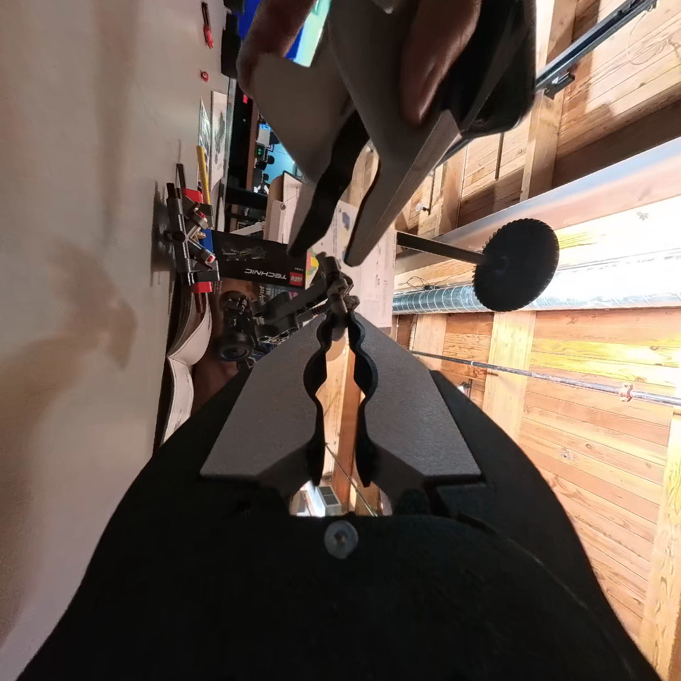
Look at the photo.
Check: the black set box at (258, 265) nearer than 0.67 m to camera?
[A] No [B] Yes
[B]
Depth check: is the small grey Technic sub-assembly at (294, 317) in front of the surface at (669, 363) from the camera's point of view?
[A] No [B] Yes
[B]
The surface at (388, 436) and the surface at (533, 180): which is further from the camera?
[A] the surface at (533, 180) [B] the surface at (388, 436)
[A]
is the surface at (397, 75) more distant from the lens than the surface at (670, 666)
[A] Yes [B] No
[B]
Would the surface at (643, 375) be farther from the viewpoint than the surface at (608, 63)?
[A] No [B] Yes
[A]
how far away is the small grey Technic sub-assembly at (294, 317) from the surface at (397, 75)
[A] 0.07 m [B] 0.11 m
[B]
Give the 3D distance separating the surface at (533, 180) and the black set box at (258, 265).
[A] 2.27 m [B] 4.67 m [C] 3.25 m [D] 6.69 m
[C]
